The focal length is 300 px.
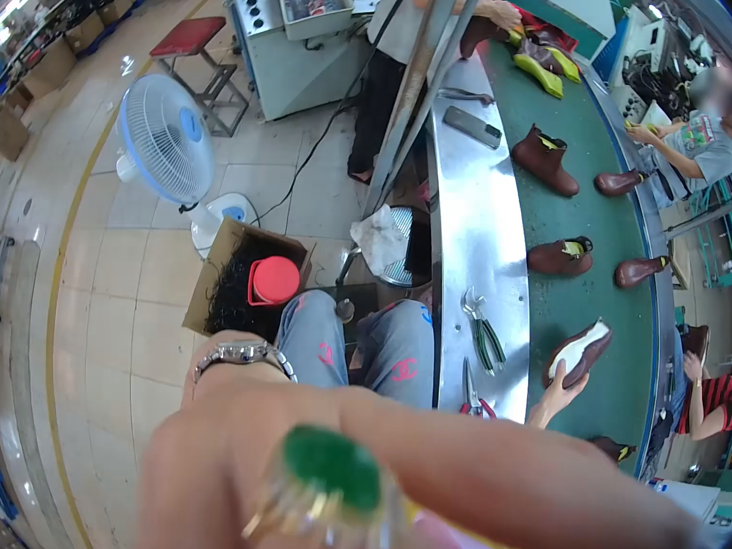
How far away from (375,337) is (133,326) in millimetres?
1345

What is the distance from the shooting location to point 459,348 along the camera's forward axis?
1.892ft

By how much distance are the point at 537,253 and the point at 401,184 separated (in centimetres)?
93.4

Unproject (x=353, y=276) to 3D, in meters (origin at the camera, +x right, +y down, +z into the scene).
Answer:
(-0.059, 0.011, 1.440)

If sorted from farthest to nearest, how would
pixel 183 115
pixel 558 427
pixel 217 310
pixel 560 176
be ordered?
pixel 217 310 > pixel 560 176 > pixel 183 115 > pixel 558 427

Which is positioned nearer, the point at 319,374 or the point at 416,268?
the point at 319,374

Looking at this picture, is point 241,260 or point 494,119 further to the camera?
point 241,260

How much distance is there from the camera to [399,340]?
22.49 inches

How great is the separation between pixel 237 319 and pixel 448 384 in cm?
78.7

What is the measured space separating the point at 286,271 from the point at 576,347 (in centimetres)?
82.1

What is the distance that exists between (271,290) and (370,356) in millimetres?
414

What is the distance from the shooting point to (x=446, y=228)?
63.3cm

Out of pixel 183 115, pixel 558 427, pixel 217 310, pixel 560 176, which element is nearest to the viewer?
pixel 558 427

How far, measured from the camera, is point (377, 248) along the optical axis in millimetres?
897

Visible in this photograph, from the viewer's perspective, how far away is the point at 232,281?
1043mm

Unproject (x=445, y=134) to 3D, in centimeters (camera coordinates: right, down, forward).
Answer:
(21.0, -36.6, 69.4)

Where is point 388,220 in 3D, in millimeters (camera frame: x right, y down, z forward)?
(70, -168, 910)

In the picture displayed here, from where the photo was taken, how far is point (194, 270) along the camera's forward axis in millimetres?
1276

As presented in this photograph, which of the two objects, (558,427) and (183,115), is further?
(183,115)

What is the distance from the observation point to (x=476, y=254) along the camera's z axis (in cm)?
62.7

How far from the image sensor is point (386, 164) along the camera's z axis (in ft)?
2.234

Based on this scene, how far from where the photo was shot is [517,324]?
60.0cm

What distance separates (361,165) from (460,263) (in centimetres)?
92.0
